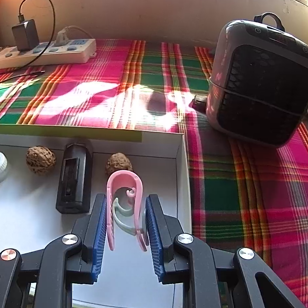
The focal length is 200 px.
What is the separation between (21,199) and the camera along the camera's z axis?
159 millimetres

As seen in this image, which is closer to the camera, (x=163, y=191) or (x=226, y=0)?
(x=163, y=191)

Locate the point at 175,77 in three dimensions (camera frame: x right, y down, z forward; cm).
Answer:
(3.8, -12.3, 31.5)

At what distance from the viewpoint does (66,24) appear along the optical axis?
40.8 centimetres

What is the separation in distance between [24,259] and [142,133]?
0.458ft

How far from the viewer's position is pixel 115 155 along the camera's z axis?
168mm

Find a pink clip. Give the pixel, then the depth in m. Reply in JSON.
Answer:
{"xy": [124, 201], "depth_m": 0.121}

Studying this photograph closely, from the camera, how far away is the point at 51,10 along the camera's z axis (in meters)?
0.377

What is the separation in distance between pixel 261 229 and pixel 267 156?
96 mm

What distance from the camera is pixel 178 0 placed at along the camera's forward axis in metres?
0.361

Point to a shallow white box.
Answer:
(178, 178)

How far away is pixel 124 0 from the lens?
0.369 meters

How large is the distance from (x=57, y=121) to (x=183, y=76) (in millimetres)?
213

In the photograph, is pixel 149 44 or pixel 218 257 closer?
pixel 218 257

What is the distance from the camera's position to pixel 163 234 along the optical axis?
0.084 m

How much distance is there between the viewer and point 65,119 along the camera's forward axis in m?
0.231

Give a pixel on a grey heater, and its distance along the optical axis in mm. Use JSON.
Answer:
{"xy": [262, 83], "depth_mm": 167}

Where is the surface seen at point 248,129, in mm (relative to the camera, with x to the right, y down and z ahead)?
(106, -26, 206)

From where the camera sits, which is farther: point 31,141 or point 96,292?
point 31,141

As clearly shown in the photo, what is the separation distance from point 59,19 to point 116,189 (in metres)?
0.506
